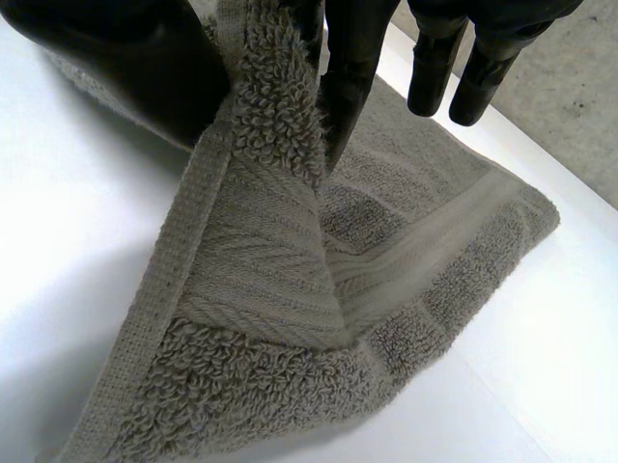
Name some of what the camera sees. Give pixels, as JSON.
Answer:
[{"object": "towel", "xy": [271, 290]}]

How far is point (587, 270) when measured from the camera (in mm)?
347

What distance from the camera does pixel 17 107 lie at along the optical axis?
0.561 ft

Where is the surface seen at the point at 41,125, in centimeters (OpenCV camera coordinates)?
(-11.9, -4.6, 17.0)

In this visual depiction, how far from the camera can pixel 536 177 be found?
0.482 m

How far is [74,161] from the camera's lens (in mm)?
165

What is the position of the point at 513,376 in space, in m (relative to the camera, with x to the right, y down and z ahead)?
(0.113, 0.081, 0.205)

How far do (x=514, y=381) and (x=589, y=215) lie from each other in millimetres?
382

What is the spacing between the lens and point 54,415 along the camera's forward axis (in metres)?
0.108

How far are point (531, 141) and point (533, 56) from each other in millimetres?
131

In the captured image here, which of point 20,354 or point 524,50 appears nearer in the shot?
point 20,354

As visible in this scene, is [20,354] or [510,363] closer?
[20,354]

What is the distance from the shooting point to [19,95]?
6.93 inches

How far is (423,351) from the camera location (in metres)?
0.163

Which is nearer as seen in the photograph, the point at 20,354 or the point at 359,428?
the point at 20,354

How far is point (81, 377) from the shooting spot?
117mm

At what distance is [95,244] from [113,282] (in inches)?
0.71

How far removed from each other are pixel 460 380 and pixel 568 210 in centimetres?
36.4
